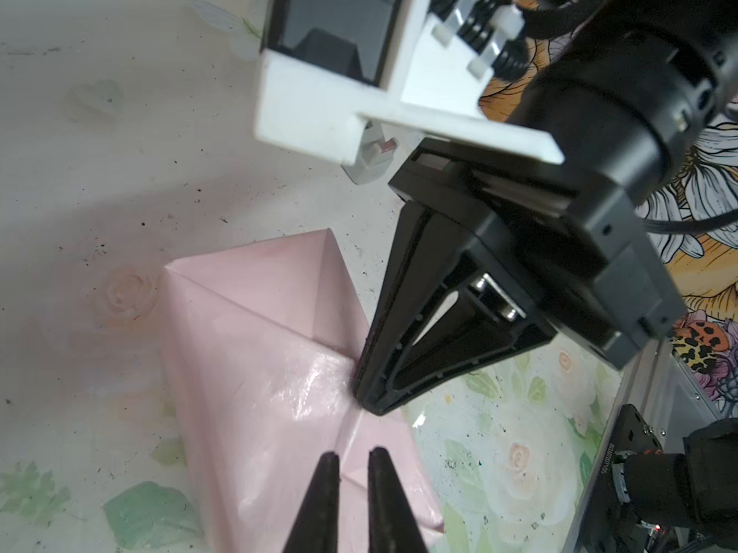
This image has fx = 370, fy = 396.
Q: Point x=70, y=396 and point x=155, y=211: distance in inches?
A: 5.1 inches
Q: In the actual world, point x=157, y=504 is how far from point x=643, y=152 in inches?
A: 11.2 inches
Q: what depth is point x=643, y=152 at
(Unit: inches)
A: 4.8 inches
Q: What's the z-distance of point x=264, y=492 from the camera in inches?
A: 5.1 inches
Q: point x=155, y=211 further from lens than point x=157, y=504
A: Yes
